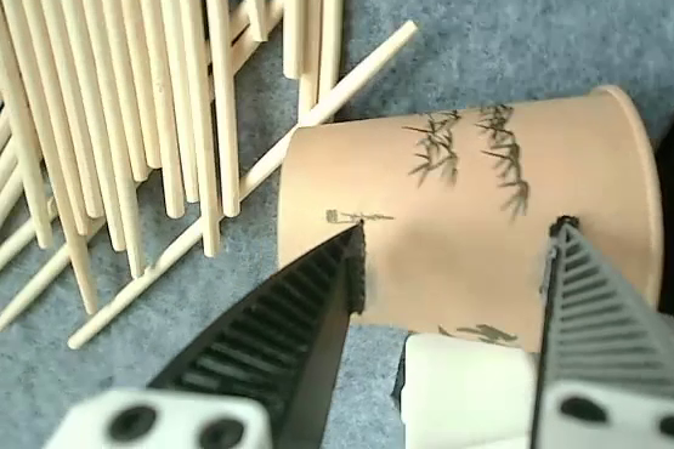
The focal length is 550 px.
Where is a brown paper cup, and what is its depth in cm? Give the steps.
Position in the image: (457, 193)
Opposite edges: (453, 112), (484, 339)
Size in pixels = √((484 - 453)² + (339 - 112)²) = 229 px
Physical size ≈ 6.1 cm
Depth = focal length × physical size / size in pixels = 550 × 6.1 / 229 = 14.7 cm
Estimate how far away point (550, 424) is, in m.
0.073
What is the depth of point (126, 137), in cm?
17.6
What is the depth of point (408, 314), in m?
0.147
